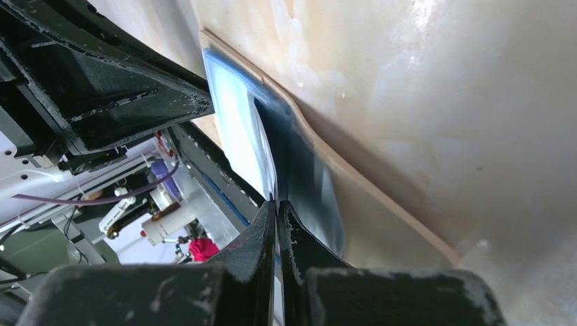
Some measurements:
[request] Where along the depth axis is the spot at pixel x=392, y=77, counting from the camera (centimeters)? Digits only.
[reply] 7.8
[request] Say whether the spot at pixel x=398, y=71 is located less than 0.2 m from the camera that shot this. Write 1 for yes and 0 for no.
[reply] 1
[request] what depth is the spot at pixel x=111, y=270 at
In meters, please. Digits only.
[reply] 0.033
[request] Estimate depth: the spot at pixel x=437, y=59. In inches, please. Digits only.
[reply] 2.6
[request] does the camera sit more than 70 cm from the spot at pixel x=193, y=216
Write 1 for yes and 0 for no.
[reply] 1
